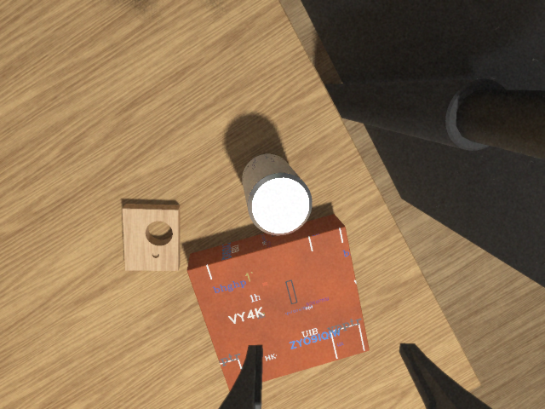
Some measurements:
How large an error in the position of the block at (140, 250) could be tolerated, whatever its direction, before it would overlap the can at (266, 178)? 8.5 centimeters.
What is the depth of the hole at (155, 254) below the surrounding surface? 0.4 centimeters.
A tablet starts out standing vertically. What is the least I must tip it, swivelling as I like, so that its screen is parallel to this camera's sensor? 72 deg.
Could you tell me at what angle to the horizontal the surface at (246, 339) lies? 0 deg.
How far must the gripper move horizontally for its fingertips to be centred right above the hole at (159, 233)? 14.7 centimeters.
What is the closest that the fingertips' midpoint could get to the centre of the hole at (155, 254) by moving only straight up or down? 16.9 centimeters.
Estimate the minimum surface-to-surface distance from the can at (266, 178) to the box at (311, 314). 4.0 centimeters.
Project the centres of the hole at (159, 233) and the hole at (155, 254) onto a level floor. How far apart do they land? 3.0 centimeters.
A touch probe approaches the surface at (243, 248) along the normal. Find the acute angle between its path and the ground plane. 0 deg.
